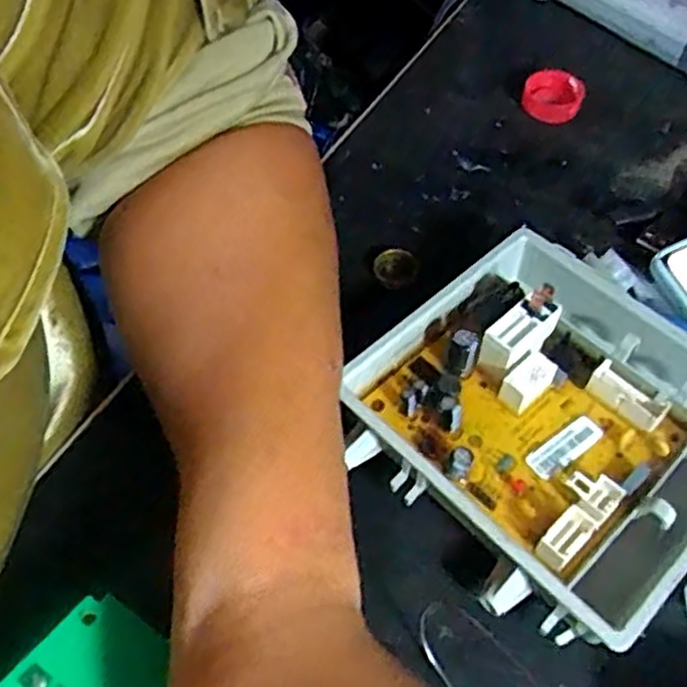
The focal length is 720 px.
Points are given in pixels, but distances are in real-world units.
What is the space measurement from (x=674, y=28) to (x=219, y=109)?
280 millimetres

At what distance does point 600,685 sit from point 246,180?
0.656 ft

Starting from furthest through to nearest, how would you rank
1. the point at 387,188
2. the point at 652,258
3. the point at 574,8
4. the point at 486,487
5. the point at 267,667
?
the point at 574,8
the point at 387,188
the point at 652,258
the point at 486,487
the point at 267,667

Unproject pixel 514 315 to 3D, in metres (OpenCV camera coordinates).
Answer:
(0.062, -0.010, 0.260)

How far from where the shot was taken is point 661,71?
0.40 meters

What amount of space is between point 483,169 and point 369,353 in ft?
0.46

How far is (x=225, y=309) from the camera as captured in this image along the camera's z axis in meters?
0.23

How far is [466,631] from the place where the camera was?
0.23m

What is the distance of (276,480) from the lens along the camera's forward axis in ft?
0.65

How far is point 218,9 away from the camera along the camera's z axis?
0.23 metres

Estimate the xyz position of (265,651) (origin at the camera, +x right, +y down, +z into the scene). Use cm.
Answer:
(-1.8, 7.0, 16.5)

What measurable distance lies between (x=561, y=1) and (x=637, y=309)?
0.25 metres

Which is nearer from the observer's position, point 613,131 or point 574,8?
point 613,131

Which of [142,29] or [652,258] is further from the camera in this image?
[652,258]

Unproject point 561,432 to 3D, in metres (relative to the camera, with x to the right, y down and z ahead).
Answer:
(0.078, 0.032, 0.257)

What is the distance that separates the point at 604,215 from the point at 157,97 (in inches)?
8.24

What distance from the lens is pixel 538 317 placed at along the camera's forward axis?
0.852 feet

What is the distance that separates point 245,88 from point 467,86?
177 millimetres

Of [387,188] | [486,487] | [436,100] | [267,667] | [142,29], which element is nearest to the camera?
[267,667]

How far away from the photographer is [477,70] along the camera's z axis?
0.40m

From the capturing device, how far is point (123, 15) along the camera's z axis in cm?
20.9

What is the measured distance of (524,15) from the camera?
435 mm

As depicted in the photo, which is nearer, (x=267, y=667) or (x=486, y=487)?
(x=267, y=667)
